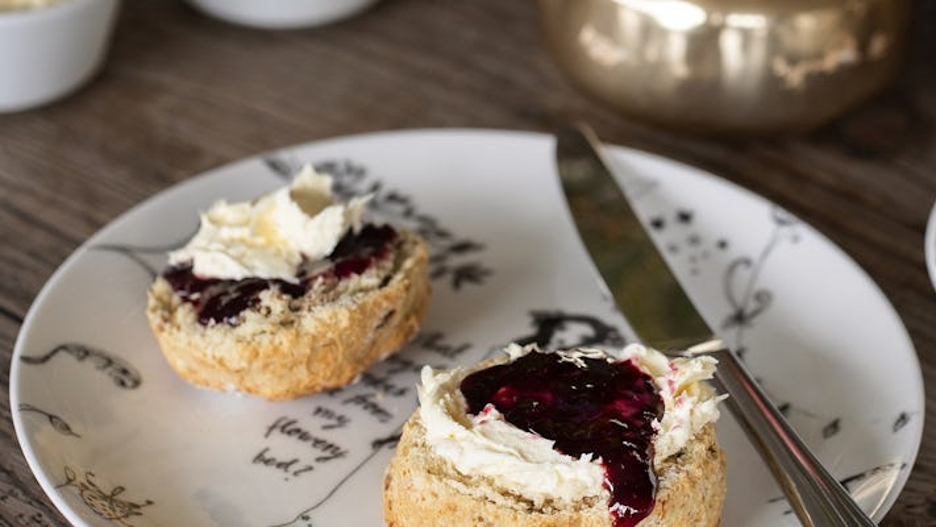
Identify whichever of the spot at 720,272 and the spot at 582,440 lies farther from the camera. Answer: the spot at 720,272
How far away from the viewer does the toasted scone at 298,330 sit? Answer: 0.484 metres
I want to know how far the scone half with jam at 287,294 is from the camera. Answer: 0.490 metres
